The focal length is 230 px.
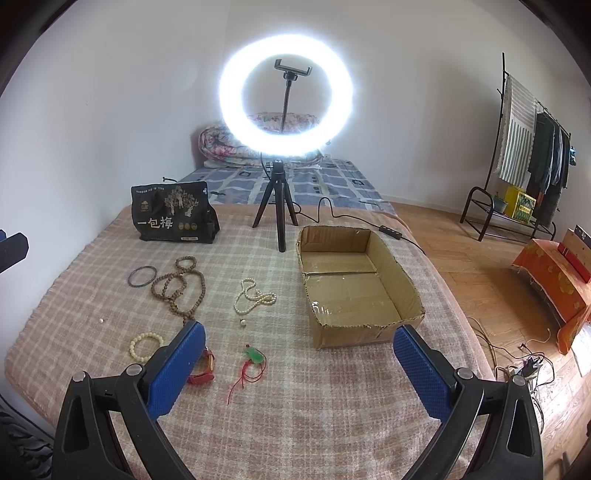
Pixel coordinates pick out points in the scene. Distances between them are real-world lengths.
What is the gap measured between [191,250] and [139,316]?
0.692ft

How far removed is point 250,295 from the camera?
1.279 feet

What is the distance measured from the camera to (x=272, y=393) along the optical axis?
0.812 ft

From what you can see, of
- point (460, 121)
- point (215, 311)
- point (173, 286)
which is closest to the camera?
point (215, 311)

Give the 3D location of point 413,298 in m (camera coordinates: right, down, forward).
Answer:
(0.185, 0.067, 0.326)

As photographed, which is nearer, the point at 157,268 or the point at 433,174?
the point at 157,268

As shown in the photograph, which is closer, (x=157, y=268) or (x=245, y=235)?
(x=157, y=268)

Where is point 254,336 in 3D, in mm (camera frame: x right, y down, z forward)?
(-64, 119, 319)

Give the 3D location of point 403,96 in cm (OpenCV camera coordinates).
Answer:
(81.9, -124.7, 129.9)

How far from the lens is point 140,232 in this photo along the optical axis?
1.650 ft

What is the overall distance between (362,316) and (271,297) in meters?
0.156

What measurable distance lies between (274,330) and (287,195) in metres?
0.335

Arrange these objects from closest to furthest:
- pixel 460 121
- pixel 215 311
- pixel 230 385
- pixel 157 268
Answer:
pixel 230 385
pixel 215 311
pixel 157 268
pixel 460 121

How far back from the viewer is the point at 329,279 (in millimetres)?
428

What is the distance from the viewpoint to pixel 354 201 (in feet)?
2.769

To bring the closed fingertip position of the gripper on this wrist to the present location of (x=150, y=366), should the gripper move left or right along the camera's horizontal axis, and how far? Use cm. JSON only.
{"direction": "left", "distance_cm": 5.6}

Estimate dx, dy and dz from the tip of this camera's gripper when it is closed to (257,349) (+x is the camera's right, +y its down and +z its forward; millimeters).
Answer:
(-58, 96, 171)

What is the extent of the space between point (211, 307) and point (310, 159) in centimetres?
109.2

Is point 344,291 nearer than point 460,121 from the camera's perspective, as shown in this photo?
Yes

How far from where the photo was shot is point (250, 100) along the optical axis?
4.435 ft

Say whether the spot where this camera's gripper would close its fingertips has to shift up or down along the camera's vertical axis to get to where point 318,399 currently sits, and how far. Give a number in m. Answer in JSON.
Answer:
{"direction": "down", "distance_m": 0.142}

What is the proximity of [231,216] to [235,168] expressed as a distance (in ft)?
2.256

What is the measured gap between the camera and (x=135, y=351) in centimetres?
26.2

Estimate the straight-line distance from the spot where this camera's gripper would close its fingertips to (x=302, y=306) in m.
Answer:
0.250

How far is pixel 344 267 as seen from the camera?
1.511ft

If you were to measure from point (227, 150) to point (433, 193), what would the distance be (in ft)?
5.744

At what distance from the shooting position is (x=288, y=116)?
107.6 centimetres
